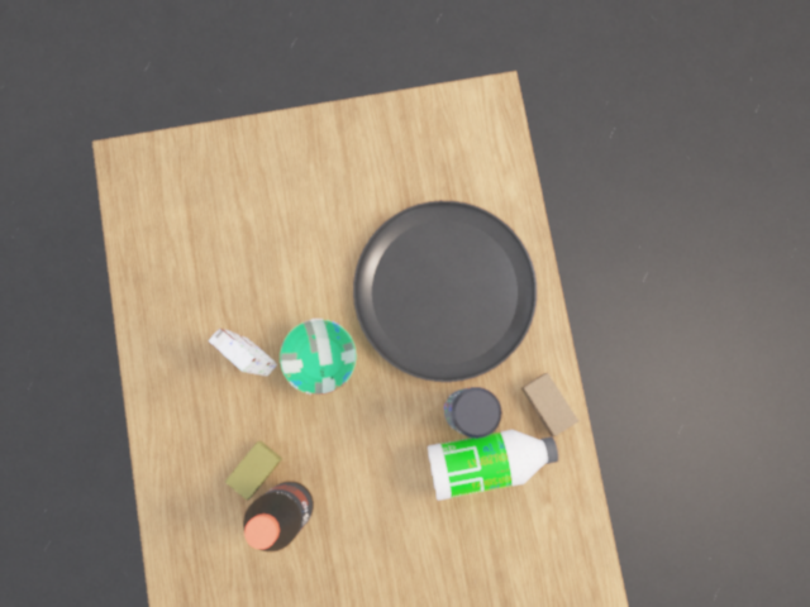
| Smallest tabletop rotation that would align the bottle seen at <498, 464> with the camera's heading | 78° |
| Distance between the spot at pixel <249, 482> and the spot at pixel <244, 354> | 18.2 centimetres |
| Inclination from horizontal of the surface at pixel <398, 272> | 0° |
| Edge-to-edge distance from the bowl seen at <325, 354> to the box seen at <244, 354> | 1.0 centimetres |
